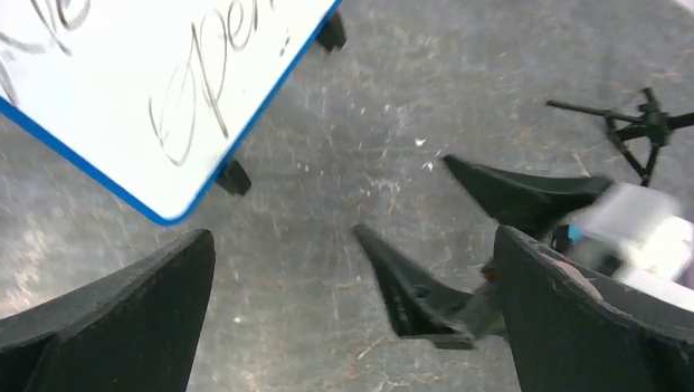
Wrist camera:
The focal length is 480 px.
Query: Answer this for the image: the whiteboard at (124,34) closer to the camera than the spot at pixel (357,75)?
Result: yes
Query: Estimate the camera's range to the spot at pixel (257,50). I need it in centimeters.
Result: about 34.8 centimeters
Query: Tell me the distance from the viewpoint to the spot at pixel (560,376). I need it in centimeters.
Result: about 9.9 centimeters
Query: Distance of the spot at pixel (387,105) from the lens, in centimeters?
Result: about 44.7 centimeters
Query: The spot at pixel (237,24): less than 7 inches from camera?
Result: no
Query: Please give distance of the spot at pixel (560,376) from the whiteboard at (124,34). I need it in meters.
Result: about 0.261 meters
